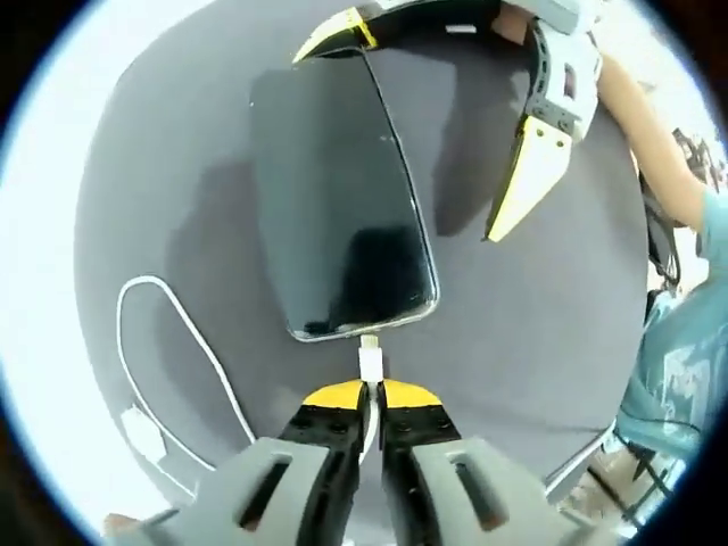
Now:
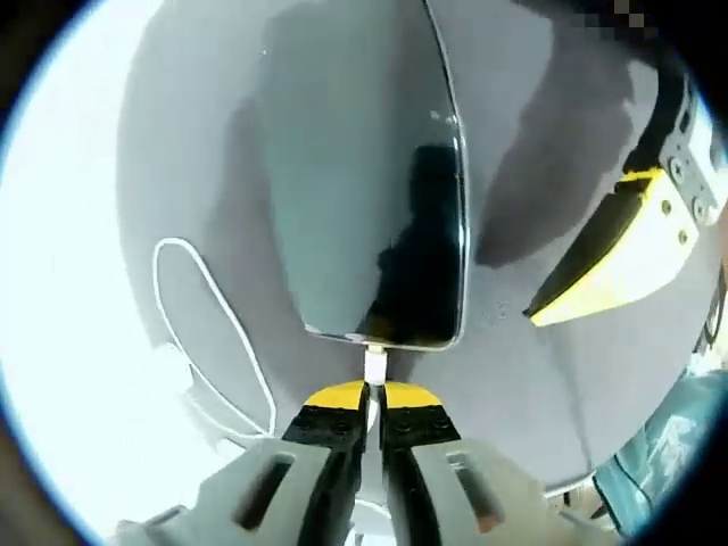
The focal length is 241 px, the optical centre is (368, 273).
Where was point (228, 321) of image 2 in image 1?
[203, 358]
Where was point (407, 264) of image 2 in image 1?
[379, 245]
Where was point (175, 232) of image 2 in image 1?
[143, 272]
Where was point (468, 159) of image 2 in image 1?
[409, 163]
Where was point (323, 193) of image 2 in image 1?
[303, 202]
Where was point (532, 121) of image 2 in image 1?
[450, 131]
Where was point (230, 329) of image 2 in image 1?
[205, 367]
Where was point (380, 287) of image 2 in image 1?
[359, 271]
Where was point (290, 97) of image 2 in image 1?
[272, 133]
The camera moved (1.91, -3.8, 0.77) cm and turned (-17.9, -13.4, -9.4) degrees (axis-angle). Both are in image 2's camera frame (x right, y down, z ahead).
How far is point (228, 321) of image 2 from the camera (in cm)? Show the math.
Match in image 1: (203, 358)
Lens distortion: too large to triangulate
Depth: about 14.7 cm
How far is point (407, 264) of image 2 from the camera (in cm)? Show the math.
Match in image 1: (379, 245)
Lens distortion: small
Without the rotation = (379, 245) rotated by (17.9, 13.4, 9.4) degrees = (453, 168)
Disparity in y = 168 - 264 = -96 px
Pixels from centre = 168 - 273 = -105 px
Depth = (focal length * move down - pixels from centre * move ahead) / disparity = (241 * (-3.8) - (-105) * 0.77) / (-96) = (-915.8 - (-80.85)) / (-96) = -834.95 / (-96) = 8.7 cm
